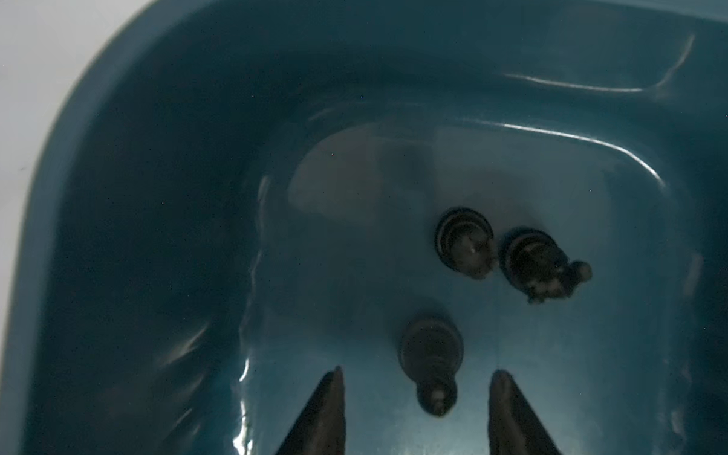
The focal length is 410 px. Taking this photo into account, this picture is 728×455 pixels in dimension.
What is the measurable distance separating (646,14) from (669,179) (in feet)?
0.242

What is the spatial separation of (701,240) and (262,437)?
5.65 inches

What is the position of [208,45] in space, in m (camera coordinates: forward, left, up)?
(0.071, 0.027, 0.030)

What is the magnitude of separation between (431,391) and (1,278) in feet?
0.454

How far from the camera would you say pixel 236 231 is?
0.405 ft

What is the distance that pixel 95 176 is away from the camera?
0.238 ft

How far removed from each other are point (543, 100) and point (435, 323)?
2.73 inches

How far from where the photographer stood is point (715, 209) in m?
0.105

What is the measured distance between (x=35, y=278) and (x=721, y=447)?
16.3 centimetres

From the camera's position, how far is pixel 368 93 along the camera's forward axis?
0.115m

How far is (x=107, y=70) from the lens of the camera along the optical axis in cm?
6.6

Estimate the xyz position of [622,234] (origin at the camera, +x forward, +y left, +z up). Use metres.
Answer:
(0.118, -0.080, -0.002)

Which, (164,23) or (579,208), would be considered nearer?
(164,23)

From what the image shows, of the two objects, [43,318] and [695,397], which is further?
[695,397]

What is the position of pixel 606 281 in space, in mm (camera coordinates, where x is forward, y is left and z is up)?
(121, -75, -16)

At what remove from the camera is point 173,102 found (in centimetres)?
7.7

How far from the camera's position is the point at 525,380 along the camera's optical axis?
0.420ft

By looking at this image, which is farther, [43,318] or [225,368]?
[225,368]

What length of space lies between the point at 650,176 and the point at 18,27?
0.666 feet

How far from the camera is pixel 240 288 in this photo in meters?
0.129

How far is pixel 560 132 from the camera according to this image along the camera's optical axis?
11.5 cm
